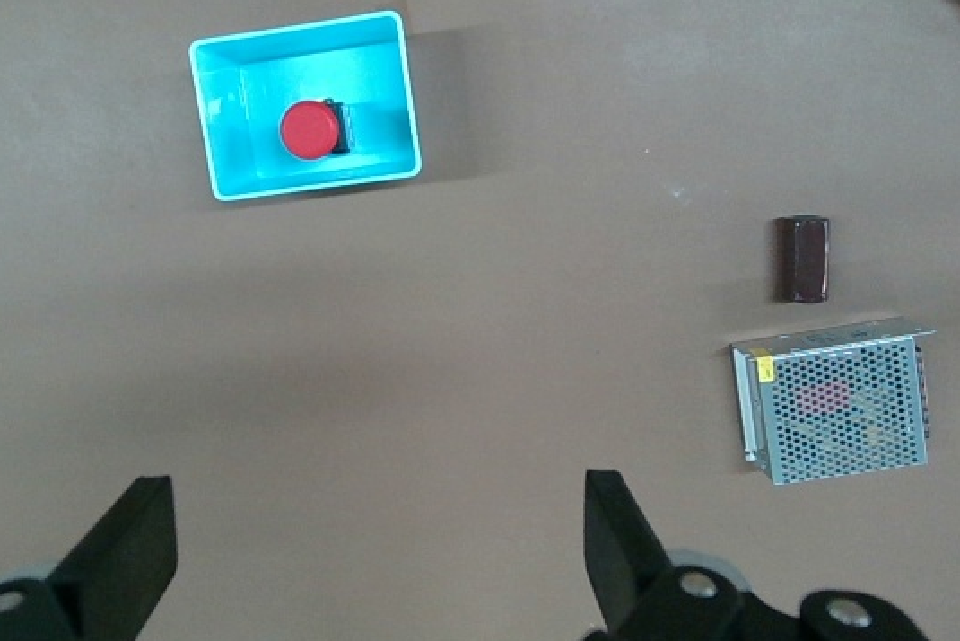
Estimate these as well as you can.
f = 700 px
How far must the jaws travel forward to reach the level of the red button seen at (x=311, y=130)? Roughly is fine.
0.31m

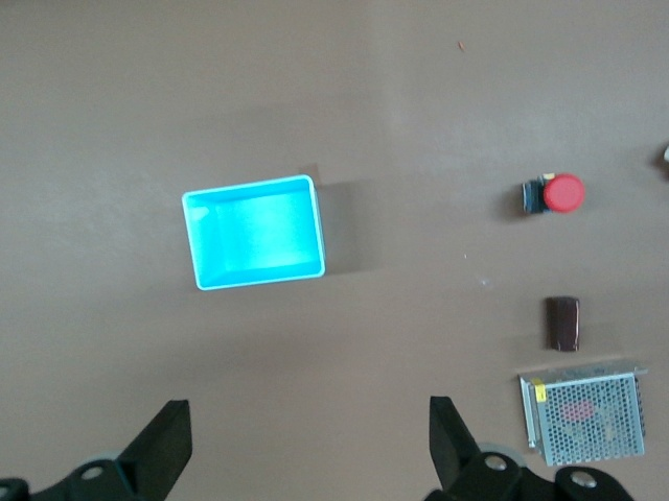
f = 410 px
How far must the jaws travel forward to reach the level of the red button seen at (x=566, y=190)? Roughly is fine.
0.25m

